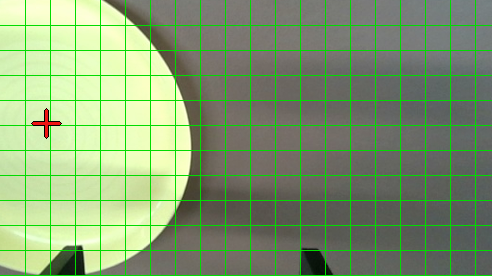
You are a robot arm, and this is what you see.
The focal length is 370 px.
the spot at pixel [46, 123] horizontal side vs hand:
left
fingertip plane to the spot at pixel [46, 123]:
6.9 centimeters
